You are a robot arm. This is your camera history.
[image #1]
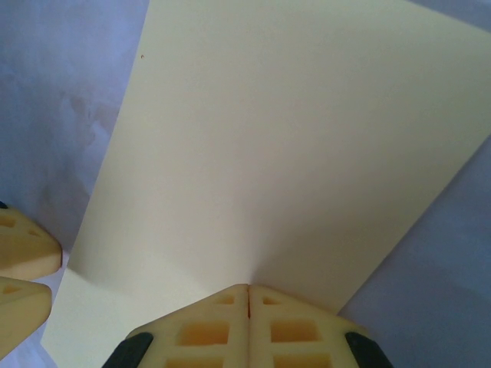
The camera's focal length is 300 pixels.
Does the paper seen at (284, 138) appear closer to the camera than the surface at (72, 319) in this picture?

Yes

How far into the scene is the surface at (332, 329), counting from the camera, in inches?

2.6

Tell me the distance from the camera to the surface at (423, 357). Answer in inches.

2.9

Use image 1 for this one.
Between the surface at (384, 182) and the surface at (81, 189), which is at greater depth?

surface at (81, 189)

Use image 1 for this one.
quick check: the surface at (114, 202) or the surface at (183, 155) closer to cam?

surface at (183, 155)

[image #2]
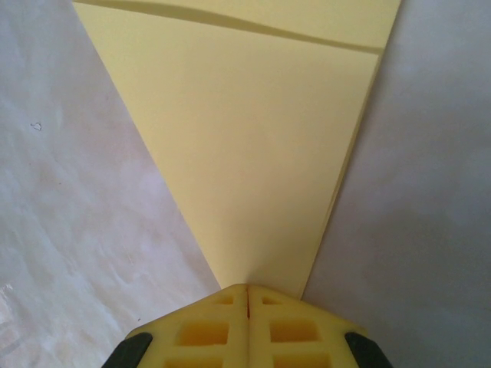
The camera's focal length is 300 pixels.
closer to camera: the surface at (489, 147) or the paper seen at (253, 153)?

surface at (489, 147)

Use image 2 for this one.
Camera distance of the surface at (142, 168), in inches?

4.2

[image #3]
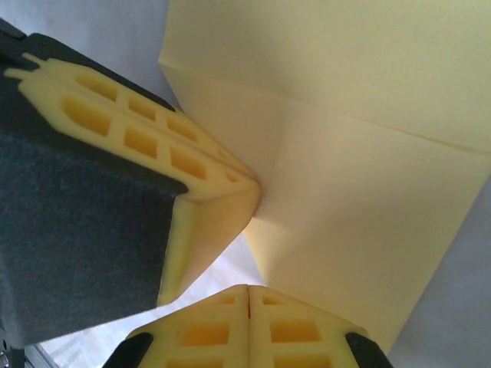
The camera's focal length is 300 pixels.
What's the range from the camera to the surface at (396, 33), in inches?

2.7

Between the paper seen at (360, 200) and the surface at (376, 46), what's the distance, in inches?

1.5

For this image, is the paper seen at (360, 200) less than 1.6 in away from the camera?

No

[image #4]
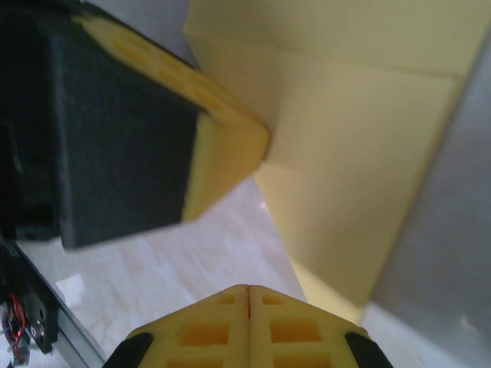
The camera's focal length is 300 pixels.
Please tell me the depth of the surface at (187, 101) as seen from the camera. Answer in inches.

2.9

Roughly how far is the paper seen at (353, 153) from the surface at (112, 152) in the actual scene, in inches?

2.7

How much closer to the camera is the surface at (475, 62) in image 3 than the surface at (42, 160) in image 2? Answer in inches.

2.8

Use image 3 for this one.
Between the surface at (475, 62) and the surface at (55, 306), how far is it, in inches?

4.0

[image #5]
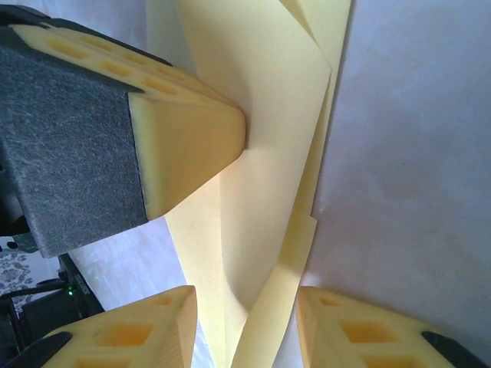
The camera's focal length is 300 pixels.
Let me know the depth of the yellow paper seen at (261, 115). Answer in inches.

3.7

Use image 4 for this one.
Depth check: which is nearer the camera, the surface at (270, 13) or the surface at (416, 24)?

surface at (416, 24)

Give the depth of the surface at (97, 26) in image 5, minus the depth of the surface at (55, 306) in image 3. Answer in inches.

4.1

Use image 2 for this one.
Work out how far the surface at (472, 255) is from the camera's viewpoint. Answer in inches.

2.5

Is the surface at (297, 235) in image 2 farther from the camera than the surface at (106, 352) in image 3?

No

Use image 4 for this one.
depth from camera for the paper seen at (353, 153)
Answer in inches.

3.7

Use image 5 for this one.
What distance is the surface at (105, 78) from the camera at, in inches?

2.7

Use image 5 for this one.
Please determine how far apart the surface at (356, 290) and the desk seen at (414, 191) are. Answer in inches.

1.3

